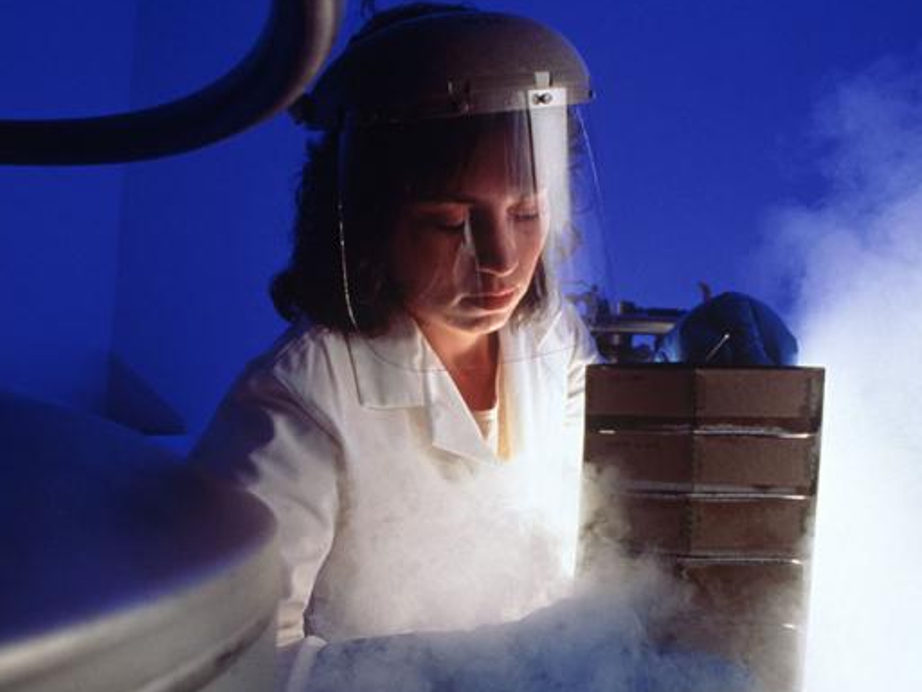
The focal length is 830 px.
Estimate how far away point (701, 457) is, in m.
0.775
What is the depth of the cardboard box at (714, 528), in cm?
78.8
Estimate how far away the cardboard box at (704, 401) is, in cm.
76.7
